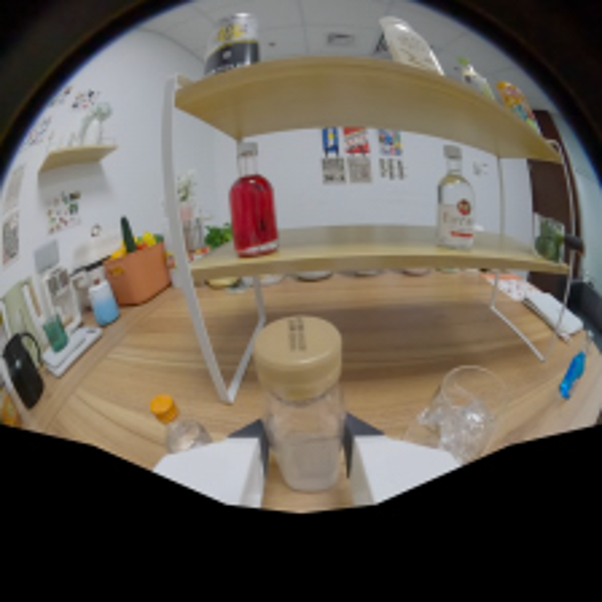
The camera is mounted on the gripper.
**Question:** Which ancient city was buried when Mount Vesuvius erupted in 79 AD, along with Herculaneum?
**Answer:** Pompeii was buried by that eruption.

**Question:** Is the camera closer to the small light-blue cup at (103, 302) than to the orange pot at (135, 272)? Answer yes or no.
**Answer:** Yes

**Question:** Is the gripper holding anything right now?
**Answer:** Yes, it seems to have a clear container with a tan lid between its fingers.

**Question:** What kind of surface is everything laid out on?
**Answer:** Most things are on a light wood-grain tabletop, with some on a wooden shelf unit standing on it.

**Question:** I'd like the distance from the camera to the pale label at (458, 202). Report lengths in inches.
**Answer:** 6.0 inches

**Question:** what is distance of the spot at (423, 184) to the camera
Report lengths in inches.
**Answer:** 65.6 inches

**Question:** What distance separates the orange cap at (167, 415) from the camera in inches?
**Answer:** 4.7 inches

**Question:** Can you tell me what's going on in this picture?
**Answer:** A gripper reaches over a wooden table towards a clear container with a tan lid, in front of a two-tier shelf with bottles on it, while other household items sit around and the white wall behind has small pictures on it.

